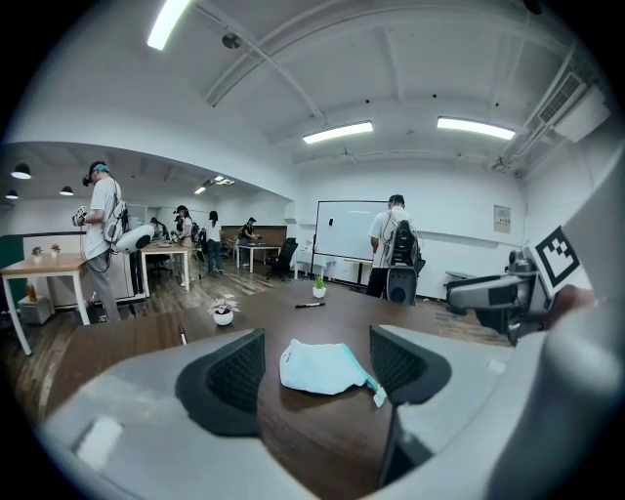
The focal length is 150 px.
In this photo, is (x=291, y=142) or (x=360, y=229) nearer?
(x=360, y=229)

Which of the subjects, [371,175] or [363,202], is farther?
[371,175]

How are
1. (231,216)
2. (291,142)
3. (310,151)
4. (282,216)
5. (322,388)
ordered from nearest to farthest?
1. (322,388)
2. (291,142)
3. (310,151)
4. (282,216)
5. (231,216)

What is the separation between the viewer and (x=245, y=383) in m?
0.058

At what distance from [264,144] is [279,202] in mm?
1678

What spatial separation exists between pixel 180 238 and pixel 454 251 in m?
5.306

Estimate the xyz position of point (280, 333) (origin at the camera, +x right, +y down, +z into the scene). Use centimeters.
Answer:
(-11.1, 24.3, 41.2)

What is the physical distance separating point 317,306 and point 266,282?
271.4cm

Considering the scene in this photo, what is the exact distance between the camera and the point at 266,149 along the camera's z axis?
9.260 feet

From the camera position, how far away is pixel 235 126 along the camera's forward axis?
2.096 m

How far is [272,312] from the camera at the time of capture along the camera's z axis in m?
0.537

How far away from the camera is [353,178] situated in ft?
10.437

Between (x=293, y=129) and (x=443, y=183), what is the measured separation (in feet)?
10.819

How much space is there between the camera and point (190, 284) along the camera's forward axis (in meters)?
2.288

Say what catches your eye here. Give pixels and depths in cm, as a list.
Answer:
- pouch (319,367): 27.3 cm

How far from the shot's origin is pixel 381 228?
1236mm

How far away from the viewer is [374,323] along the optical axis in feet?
1.687

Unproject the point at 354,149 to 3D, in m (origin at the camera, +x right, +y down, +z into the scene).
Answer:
(0.822, -2.328, 2.828)
